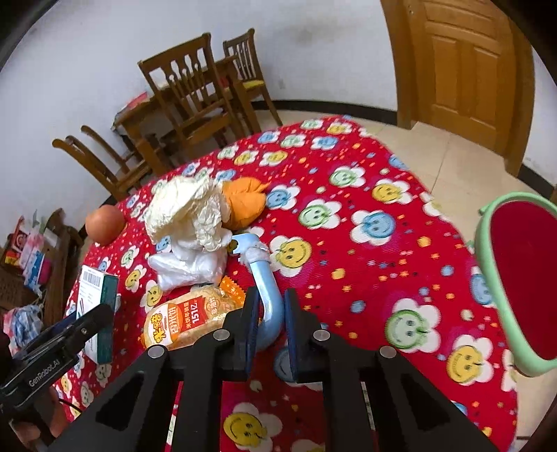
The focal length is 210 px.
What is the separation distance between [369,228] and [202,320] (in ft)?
0.475

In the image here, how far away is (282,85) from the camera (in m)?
1.681

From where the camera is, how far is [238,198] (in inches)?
7.99

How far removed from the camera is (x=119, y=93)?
4.408 feet

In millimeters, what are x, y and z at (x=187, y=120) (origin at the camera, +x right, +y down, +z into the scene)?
(-463, -629, 960)

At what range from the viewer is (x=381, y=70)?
982mm

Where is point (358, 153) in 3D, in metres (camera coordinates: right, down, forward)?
(0.102, -0.102, 0.232)

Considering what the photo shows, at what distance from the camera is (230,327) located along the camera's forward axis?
0.280 feet

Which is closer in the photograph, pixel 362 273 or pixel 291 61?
pixel 362 273

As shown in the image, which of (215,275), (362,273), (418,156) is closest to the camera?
(362,273)

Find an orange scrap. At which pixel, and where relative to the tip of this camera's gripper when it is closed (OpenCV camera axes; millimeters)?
(245, 202), offset (-27, -70, 69)

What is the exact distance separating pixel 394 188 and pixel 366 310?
12.2 cm

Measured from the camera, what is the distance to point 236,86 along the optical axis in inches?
43.75

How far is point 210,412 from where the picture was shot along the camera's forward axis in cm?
4.2

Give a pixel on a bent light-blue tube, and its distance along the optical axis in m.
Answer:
[268,289], 0.123 m

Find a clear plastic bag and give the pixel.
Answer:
[188, 268]

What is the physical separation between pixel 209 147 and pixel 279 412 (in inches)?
80.18

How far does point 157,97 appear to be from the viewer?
2.540 ft

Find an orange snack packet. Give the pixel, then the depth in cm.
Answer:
(188,323), 13.6 cm

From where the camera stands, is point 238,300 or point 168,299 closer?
point 238,300

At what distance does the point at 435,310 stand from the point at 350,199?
12.3cm
